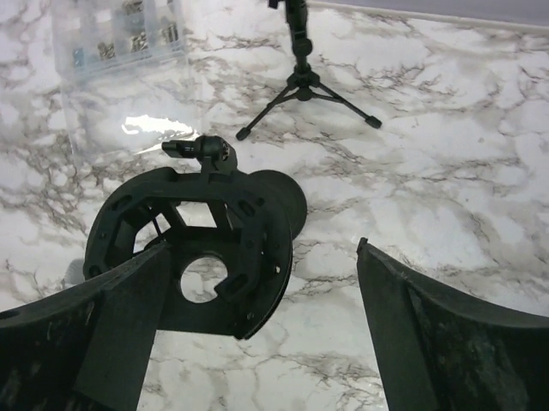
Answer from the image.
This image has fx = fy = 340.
What's the horizontal offset of the empty shock mount seen at (197,248) from the tool tip in this view?
Answer: left by 4.4 cm
How far does the TCP still need to travel forward to reach the level of the empty shock mount seen at (197,248)?
Answer: about 3.8 cm
